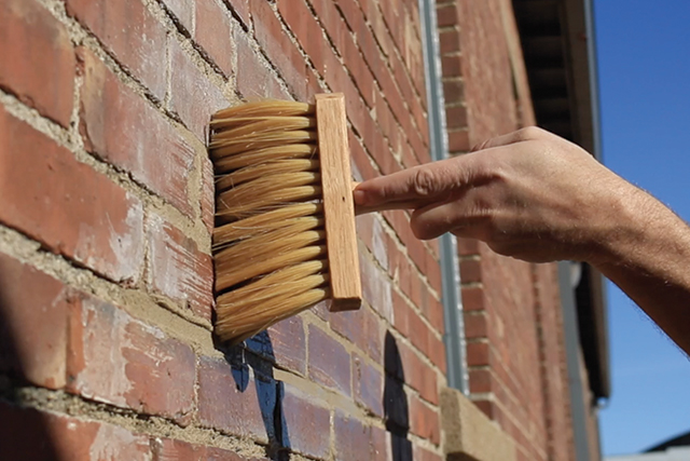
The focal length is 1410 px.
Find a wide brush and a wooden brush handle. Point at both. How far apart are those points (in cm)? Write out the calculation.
Wide brush: at (283, 213), depth ≈ 86.6 cm
Wooden brush handle: at (337, 203), depth ≈ 87.4 cm
Offset in the image plane ≈ 3.4 cm
Depth offset = 87.4 - 86.6 = 0.8 cm
Straight-line distance = √(offset in the image plane² + depth offset²) = √(3.4² + 0.8²) = 3.5 cm
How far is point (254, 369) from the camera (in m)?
0.893
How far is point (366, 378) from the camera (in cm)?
111.9
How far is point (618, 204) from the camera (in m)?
0.888
